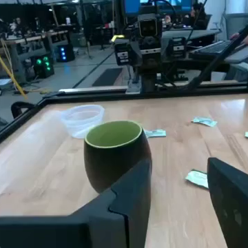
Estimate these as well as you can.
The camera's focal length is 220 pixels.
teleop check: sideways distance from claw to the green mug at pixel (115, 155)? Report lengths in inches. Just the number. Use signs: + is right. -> -2.6
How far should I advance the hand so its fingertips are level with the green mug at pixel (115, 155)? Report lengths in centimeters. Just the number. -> 17.1
